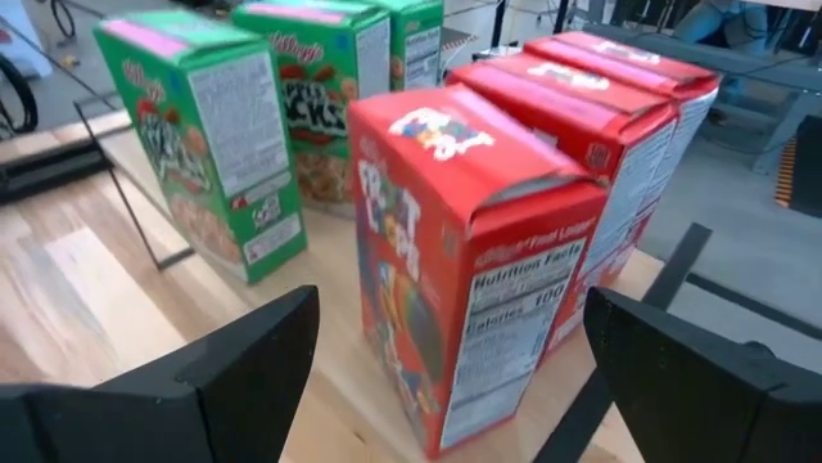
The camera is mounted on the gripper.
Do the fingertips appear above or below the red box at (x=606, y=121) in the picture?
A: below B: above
A
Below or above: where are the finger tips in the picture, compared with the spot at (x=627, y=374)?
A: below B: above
B
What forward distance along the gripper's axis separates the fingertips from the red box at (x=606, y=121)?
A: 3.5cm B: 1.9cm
A
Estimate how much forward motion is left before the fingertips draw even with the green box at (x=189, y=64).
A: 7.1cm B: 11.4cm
A
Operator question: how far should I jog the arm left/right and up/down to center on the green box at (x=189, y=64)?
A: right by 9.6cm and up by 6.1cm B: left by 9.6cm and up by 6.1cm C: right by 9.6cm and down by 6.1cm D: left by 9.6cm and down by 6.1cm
B
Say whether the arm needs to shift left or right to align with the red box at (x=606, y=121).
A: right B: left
A
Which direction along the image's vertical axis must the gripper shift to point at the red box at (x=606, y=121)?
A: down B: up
B
